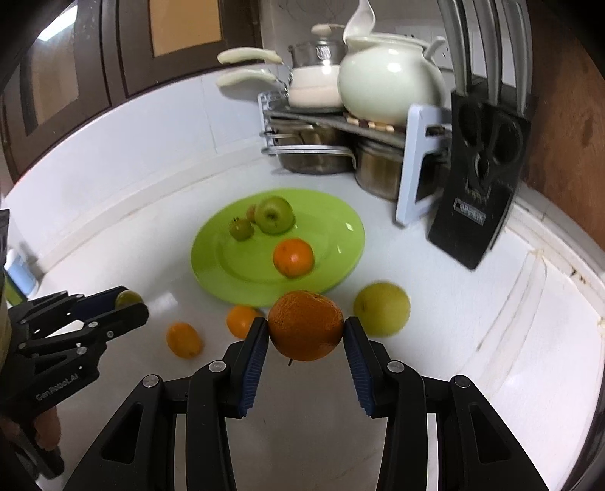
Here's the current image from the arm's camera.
Q1. From the camera's view, does the orange at [305, 321] sit to the right or to the left of the black knife block at [469, 219]?
A1. Left

Q2. depth check: moving the orange at [305, 321] to the small green fruit at [381, 306], does it go closer to the camera or farther from it?
A2. Farther

Q3. Relative to where the black knife block at [469, 219] is, is the orange at [305, 321] closer to the lens or farther from it?
A3. Closer

Q4. Given the black knife block at [469, 219], is the orange at [305, 321] down or up from it in the picture?
A4. Down

Q5. Check this for me: is the orange at [305, 321] narrower than 5 cm?
A5. Yes

Q6. In the image, is the black knife block at [469, 219] up or down from the small green fruit at [381, 306]?
A6. Up

